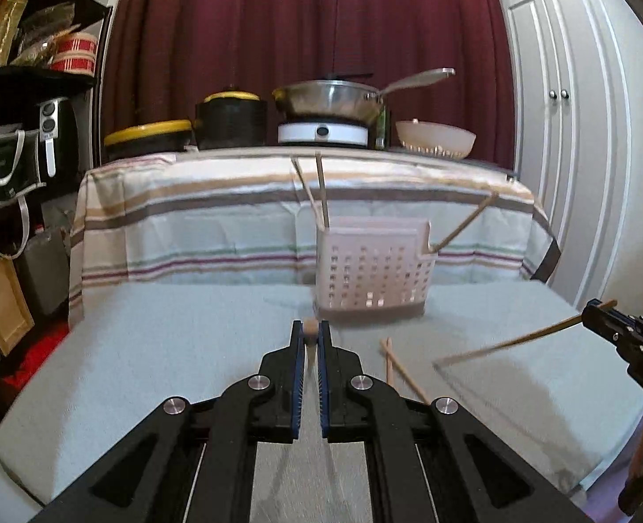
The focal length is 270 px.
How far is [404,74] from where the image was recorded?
2.939 ft

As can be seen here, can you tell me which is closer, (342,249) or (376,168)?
(342,249)

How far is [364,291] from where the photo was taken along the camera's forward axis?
0.39m

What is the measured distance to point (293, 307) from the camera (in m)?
0.44

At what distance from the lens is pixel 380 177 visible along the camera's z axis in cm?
54.4

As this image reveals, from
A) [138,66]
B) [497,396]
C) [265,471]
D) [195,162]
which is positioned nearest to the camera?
[265,471]

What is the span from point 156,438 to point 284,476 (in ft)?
0.64

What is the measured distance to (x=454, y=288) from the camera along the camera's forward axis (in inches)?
20.30

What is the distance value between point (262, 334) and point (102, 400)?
242 millimetres

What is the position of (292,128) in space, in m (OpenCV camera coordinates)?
(-0.071, -0.337, 0.633)

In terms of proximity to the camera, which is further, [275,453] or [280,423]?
[275,453]

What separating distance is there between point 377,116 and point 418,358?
0.64 meters

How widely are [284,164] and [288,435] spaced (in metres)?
0.55

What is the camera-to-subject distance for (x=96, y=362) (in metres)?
0.26

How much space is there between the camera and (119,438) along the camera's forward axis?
175 millimetres

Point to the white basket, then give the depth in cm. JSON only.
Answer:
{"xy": [373, 269], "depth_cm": 38.3}

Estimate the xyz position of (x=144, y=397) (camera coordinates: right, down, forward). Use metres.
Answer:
(-0.201, 0.157, 0.235)

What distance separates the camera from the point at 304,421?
0.24 m

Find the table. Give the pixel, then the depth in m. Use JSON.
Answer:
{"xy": [156, 353], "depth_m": 0.307}
